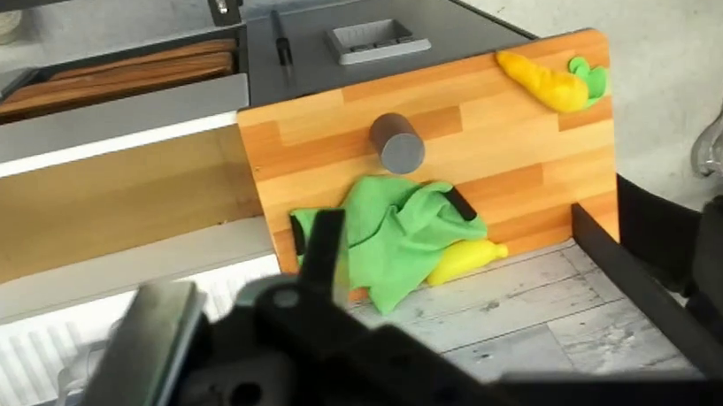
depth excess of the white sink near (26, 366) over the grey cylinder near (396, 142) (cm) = 12.8
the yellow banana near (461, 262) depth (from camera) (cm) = 71.8
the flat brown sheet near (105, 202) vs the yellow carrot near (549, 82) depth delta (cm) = 13.8
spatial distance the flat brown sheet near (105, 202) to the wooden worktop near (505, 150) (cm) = 45.6
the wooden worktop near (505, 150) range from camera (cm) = 70.2
